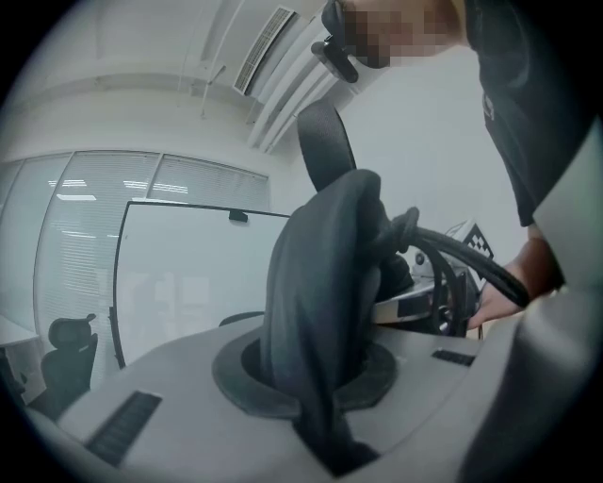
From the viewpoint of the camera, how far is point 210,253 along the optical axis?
71.1cm

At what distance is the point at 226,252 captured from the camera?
75.9 centimetres

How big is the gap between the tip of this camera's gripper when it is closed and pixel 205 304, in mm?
776

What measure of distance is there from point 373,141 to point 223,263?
4.422 ft

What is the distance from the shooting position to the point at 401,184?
0.749 metres

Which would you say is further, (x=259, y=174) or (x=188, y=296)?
(x=259, y=174)

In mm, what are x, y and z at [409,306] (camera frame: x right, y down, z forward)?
(115, 69, 123)

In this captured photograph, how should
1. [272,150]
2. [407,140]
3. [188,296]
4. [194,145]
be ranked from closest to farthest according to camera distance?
[188,296], [407,140], [194,145], [272,150]

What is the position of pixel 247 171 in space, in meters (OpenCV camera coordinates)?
(-0.575, -0.752, 1.361)

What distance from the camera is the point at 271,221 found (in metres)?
0.973

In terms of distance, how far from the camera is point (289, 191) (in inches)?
64.37

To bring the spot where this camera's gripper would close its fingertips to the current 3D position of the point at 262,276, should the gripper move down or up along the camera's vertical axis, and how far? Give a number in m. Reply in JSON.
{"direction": "down", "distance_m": 0.157}

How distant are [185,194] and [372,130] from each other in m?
1.647

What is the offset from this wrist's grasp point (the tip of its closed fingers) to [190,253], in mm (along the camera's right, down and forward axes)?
(-607, 7, 545)

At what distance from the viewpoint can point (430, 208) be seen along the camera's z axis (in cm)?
62.3

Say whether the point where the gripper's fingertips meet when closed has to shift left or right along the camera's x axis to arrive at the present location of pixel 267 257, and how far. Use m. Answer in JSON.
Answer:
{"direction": "left", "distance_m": 0.227}

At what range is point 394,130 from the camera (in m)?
0.768

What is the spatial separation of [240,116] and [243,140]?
1.642 feet

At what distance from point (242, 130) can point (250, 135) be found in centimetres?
26.4

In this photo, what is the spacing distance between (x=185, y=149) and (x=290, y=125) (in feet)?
5.303

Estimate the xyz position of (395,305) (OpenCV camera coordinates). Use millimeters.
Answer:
(102, 69, 131)

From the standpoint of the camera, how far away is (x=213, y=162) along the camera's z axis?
3.798ft

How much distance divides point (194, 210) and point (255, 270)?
0.515 metres

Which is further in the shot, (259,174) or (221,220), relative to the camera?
(259,174)

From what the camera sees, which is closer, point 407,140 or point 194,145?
point 407,140

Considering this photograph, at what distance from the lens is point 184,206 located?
0.687 metres

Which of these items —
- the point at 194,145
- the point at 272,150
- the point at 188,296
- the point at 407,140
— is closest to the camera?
the point at 188,296
